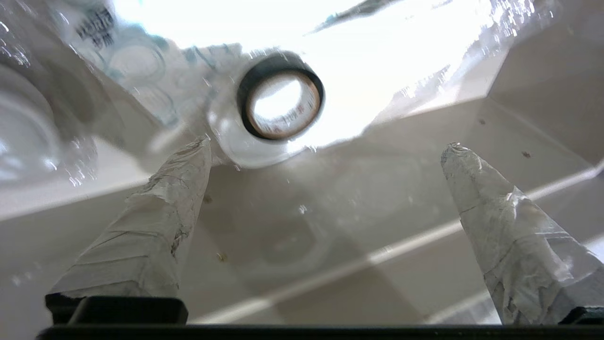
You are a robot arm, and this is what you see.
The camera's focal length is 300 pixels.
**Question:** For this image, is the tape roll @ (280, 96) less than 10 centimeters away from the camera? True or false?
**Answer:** False

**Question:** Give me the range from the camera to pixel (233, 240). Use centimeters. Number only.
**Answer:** 26.0

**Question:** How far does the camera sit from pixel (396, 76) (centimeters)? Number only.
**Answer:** 27.8

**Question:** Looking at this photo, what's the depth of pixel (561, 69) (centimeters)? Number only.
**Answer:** 32.0

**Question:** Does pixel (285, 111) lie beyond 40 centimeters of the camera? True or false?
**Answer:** False

